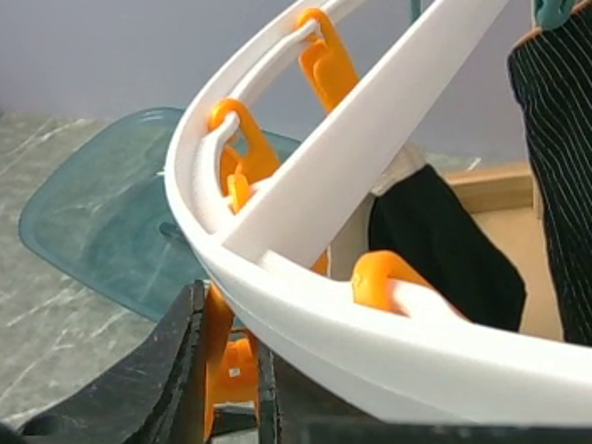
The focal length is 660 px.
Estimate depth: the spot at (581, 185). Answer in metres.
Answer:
0.353m
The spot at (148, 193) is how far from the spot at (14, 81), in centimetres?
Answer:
35.1cm
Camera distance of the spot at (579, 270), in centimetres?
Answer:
36.9cm
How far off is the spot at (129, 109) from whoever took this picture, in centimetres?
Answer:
93.3cm
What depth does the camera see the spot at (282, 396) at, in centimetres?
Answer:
8.7cm
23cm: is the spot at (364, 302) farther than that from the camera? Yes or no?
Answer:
No
